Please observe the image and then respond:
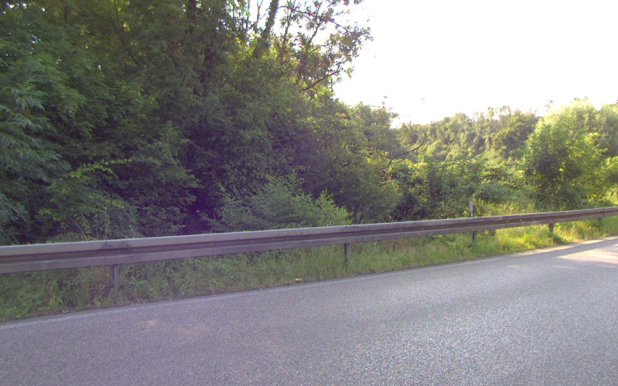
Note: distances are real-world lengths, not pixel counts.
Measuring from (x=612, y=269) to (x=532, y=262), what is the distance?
1.22m

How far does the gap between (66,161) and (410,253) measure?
830 centimetres

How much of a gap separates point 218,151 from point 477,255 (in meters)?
9.64

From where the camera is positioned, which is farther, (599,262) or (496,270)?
(599,262)

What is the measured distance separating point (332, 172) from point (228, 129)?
5.35 meters

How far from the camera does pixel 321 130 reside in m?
17.3

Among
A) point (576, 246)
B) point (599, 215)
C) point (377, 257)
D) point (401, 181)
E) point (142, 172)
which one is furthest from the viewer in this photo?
point (401, 181)

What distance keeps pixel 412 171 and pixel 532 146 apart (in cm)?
761

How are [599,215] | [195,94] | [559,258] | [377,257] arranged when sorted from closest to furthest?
1. [377,257]
2. [559,258]
3. [195,94]
4. [599,215]

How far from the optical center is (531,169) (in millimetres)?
20519

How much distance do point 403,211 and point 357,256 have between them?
15110 mm

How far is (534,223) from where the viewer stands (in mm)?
13150

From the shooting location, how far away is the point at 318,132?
53.9ft

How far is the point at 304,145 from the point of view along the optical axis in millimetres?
16795

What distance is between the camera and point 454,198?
784 inches

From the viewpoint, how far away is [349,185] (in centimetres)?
1830

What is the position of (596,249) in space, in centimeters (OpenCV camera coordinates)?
(666, 126, 1094)

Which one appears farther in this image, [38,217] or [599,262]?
[599,262]

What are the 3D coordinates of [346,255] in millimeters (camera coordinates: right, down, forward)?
(682, 1100, 8291)

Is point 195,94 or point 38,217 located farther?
point 195,94

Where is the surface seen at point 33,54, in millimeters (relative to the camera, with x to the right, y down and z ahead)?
(-5221, -2524, 8135)

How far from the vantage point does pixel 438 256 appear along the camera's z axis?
9.11 m

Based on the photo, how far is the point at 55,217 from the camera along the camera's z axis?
323 inches
